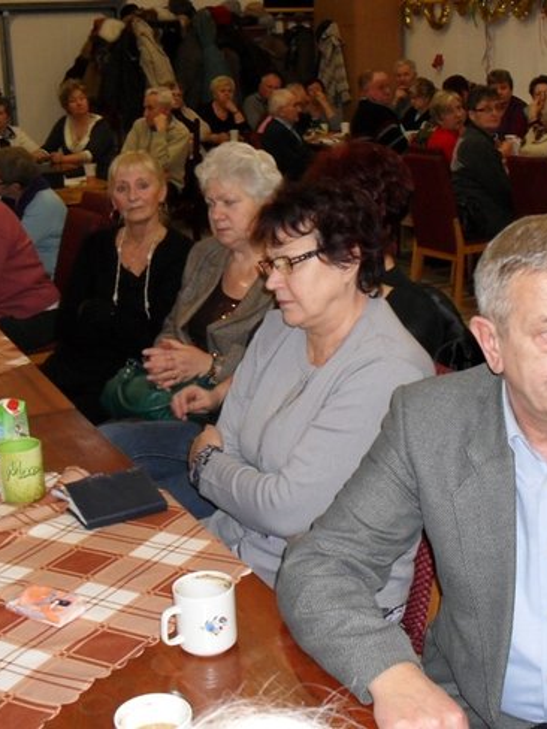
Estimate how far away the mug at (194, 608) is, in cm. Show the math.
Edge pixels: (199, 570), (199, 657)
Real size: about 11.2 cm
Size in pixels = 657 - 570 = 87 px
Focal length: about 1070 px
Distance = focal length * real size / size in pixels = 1070 * 11.2 / 87 = 137.7 cm
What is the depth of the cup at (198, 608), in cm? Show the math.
Edge pixels: (199, 570), (199, 657)
Real size: about 11.2 cm
Size in pixels = 657 - 570 = 87 px
Distance = focal length * real size / size in pixels = 1070 * 11.2 / 87 = 137.7 cm
